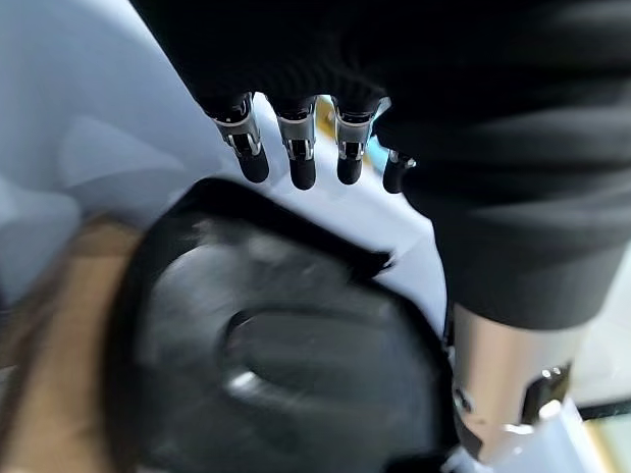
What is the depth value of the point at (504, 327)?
3 inches
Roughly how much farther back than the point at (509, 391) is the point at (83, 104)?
5 inches
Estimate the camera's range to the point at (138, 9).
3 inches
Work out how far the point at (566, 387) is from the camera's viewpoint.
3 inches
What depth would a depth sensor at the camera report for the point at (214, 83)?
3 inches
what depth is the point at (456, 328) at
3 inches
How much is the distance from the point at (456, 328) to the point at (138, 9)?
4 inches
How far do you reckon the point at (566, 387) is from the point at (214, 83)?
4 inches
